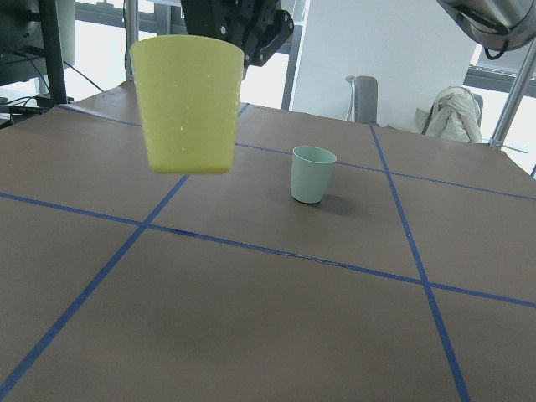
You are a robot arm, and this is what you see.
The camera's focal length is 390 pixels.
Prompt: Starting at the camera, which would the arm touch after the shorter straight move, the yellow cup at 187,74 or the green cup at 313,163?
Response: the yellow cup

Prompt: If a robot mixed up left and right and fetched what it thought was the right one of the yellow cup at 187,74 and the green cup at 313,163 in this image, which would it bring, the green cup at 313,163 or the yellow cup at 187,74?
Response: the yellow cup

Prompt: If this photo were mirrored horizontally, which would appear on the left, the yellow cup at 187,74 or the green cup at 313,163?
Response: the green cup

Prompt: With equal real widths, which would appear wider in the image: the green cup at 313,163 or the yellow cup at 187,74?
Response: the yellow cup

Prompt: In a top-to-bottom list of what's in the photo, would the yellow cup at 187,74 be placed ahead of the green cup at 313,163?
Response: yes

